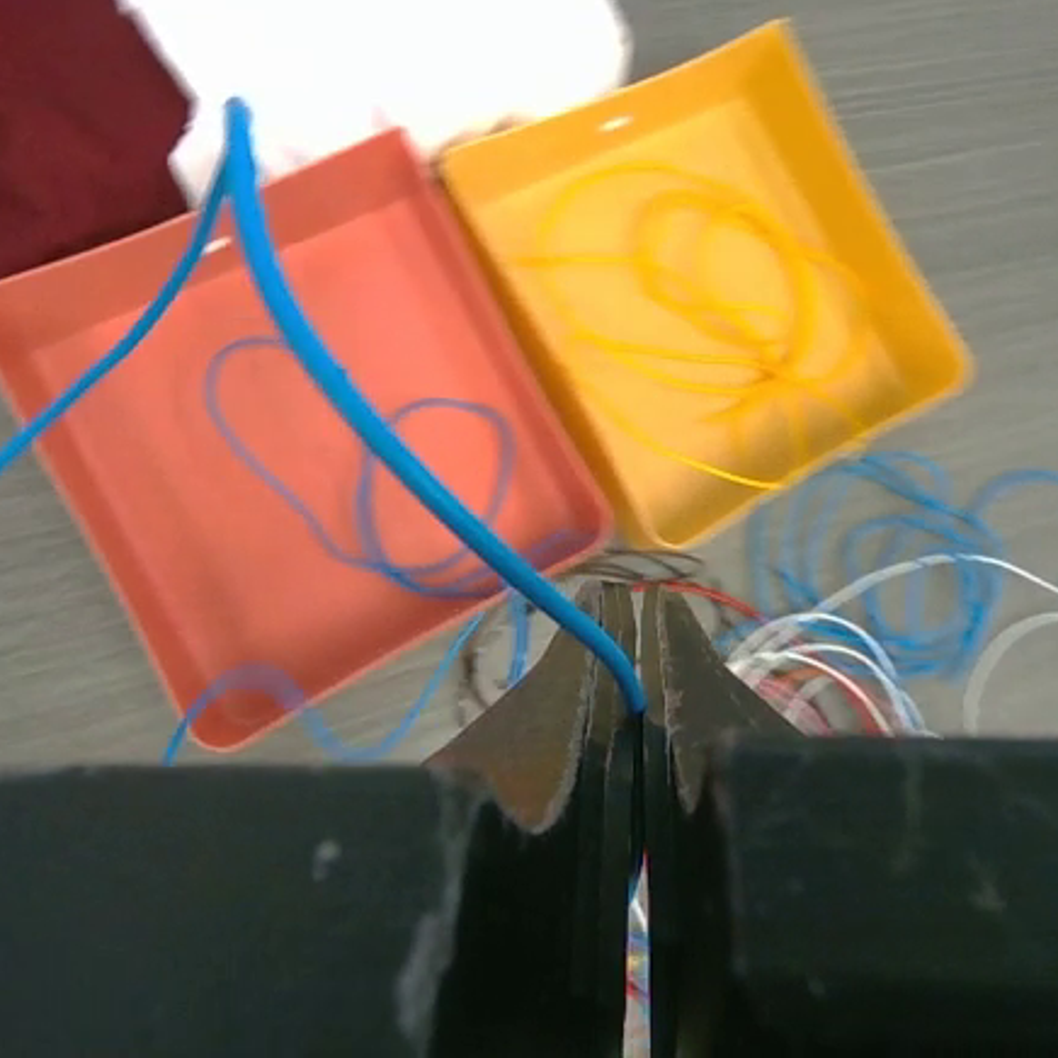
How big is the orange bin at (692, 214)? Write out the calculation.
Real size ≈ 20.6 cm
Edges: (610, 96), (810, 470)
Apparent size = √((810 - 610)² + (470 - 96)²) = 424 px
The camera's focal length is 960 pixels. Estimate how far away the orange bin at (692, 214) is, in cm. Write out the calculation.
Distance from the camera = focal length · real size / apparent size = 960 · 20.6 / 424 = 46.6 cm
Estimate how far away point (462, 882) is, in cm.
3.3
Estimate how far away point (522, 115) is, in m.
0.437
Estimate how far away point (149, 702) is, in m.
0.403
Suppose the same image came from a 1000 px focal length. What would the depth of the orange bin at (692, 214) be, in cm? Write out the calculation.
Distance from the camera = focal length · real size / apparent size = 1000 · 20.6 / 424 = 48.6 cm
